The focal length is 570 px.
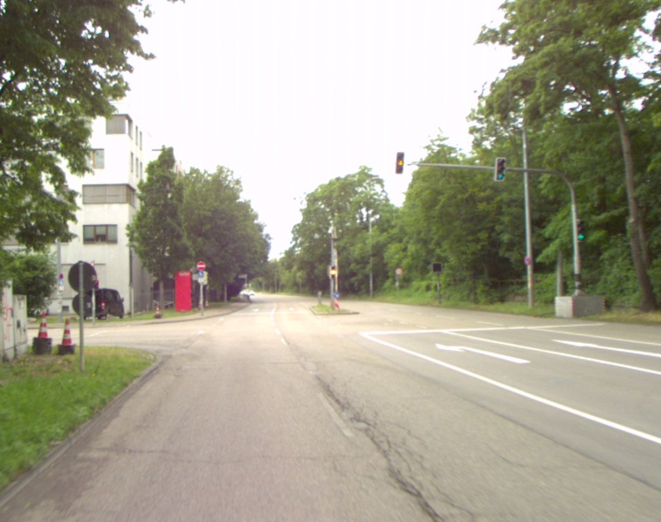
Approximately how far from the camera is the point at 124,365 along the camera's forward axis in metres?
12.6

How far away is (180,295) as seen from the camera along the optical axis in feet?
154

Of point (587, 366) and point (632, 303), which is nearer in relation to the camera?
point (587, 366)

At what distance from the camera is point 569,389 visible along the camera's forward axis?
9.64m

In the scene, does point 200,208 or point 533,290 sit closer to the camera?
point 533,290

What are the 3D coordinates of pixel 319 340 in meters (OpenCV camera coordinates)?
(-0.58, 2.81, 19.95)

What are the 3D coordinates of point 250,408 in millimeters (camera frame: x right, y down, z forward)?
(-1278, 2236, 8336)

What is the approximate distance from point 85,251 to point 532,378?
50.4 metres

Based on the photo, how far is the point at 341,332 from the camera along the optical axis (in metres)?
23.1

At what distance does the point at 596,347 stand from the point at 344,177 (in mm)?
65187

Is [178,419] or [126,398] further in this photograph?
[126,398]

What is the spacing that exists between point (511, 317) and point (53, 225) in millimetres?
21929

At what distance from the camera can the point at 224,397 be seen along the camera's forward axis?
919 cm

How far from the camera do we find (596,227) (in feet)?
95.0

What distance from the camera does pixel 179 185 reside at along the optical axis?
151 feet

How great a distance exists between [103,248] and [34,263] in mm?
13885

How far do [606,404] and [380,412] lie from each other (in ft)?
10.2

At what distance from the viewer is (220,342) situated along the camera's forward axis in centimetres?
2066

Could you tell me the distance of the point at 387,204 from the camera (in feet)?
269

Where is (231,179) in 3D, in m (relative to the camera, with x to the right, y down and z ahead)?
(-10.23, -7.85, 55.24)

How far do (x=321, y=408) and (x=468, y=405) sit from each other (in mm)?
2143

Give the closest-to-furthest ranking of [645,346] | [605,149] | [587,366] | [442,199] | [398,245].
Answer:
1. [587,366]
2. [645,346]
3. [605,149]
4. [442,199]
5. [398,245]

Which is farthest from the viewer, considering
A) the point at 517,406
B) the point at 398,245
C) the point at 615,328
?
the point at 398,245
